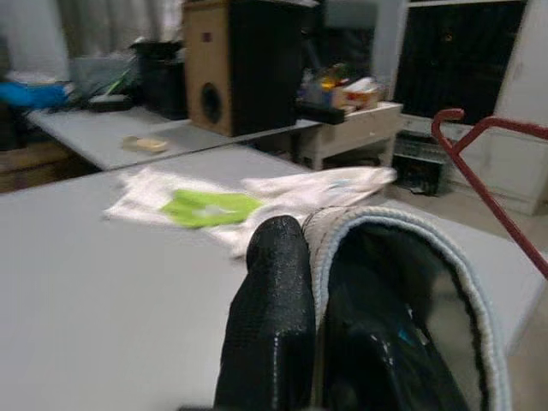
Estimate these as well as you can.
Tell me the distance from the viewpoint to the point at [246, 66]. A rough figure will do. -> ~912 millimetres
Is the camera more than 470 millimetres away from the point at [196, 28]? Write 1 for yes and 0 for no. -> 1
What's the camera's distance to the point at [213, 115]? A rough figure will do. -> ~1014 millimetres
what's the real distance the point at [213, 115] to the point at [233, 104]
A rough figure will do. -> ~109 millimetres
